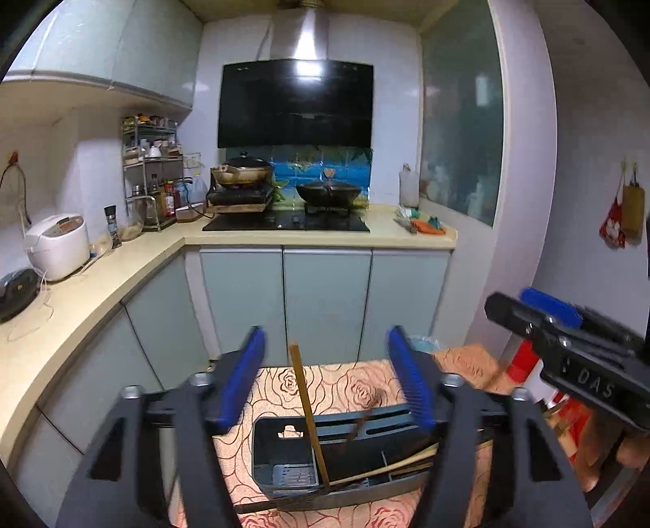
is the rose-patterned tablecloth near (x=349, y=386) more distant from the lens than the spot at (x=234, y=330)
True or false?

False

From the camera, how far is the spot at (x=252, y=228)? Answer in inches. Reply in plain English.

Seen from the camera, the spot at (x=252, y=228) lies at a depth of 40.2 in.

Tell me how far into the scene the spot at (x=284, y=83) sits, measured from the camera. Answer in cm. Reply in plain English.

The z-distance from the camera to the spot at (x=284, y=83) is 104.9 cm.

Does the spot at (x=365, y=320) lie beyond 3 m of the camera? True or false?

False

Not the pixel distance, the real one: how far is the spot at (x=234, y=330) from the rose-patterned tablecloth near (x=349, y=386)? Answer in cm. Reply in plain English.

The direct distance between the spot at (x=234, y=330) and the rose-patterned tablecloth near (x=349, y=386) works out to 85.6 cm.

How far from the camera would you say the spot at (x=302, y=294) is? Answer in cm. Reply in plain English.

The estimated depth of the spot at (x=302, y=294) from the camera is 107.4 cm.

